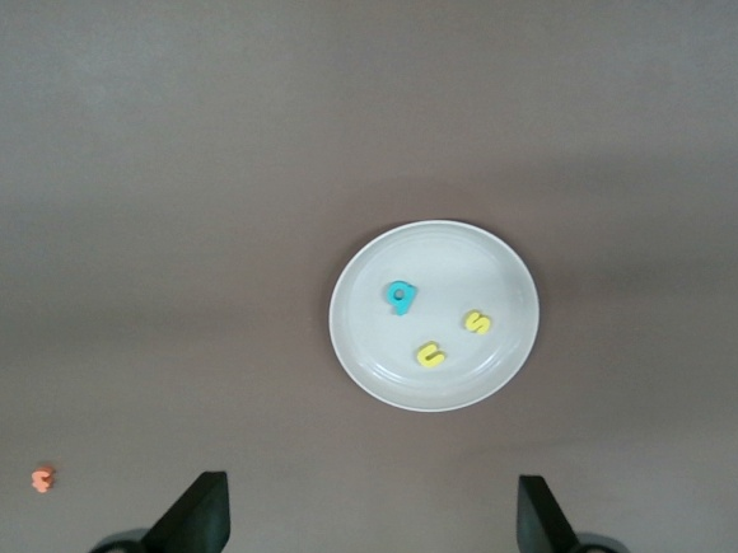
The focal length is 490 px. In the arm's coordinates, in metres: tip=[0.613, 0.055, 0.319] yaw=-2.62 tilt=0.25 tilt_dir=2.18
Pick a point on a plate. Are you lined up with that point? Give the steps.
Plate: at (434, 317)
Where the gripper would land: (386, 252)
Error right in the picture ≈ 0.044 m
Error up in the picture ≈ -0.067 m
Picture right, in the arm's axes = (cos(yaw), sin(yaw)) = (cos(-2.62), sin(-2.62)) = (-0.867, -0.498)
Picture up, in the arm's axes = (-sin(yaw), cos(yaw)) = (0.498, -0.867)
Move = error right × picture right + error up × picture up = 0.044 × (-0.867, -0.498) + (-0.067) × (0.498, -0.867) = (-0.072, 0.036) m
New position = tip + move = (0.613, 0.055) + (-0.072, 0.036) = (0.541, 0.091) m
Distance to move = √((-0.072)² + 0.036²) = 0.080 m
Lined up (within 0.02 m)? 0.080 ≥ 0.02, so no
